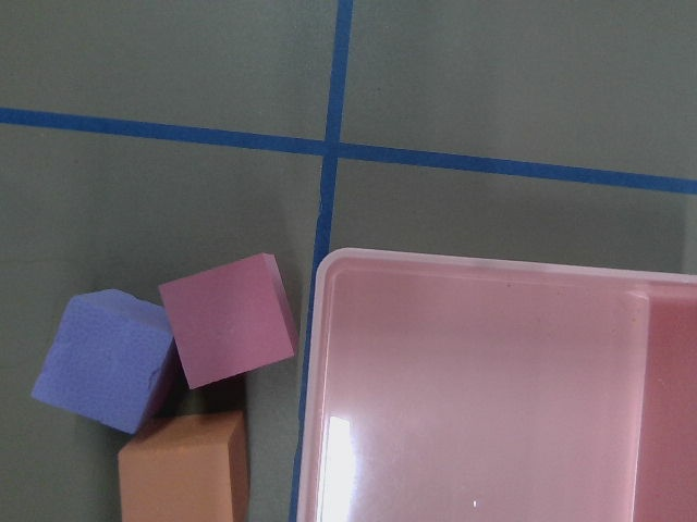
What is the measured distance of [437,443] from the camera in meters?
0.341

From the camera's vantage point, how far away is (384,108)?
33.9 cm

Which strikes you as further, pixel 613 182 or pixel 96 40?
pixel 613 182

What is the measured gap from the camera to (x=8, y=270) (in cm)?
32.4

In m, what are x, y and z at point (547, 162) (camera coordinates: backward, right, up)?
(-0.347, 0.137, 0.067)

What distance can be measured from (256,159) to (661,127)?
0.928 feet

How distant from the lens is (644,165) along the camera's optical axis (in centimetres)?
35.1

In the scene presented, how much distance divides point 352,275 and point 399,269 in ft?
0.108

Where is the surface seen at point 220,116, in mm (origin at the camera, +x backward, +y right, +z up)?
(-332, -85, 94)

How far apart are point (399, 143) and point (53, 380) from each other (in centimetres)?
25.1

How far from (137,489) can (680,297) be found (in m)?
0.350

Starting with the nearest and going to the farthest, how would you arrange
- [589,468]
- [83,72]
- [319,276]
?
1. [319,276]
2. [83,72]
3. [589,468]

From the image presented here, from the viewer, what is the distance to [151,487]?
0.275m

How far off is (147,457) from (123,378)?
0.045 m

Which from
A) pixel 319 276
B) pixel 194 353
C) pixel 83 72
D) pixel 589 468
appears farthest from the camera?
pixel 589 468

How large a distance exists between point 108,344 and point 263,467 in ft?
0.440

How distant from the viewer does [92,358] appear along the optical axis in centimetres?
27.1

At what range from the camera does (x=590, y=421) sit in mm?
347

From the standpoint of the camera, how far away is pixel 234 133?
13.10 inches

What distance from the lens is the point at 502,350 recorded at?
34.3cm

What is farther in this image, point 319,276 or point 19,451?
point 19,451

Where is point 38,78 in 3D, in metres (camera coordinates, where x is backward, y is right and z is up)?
(-0.324, -0.201, 0.117)
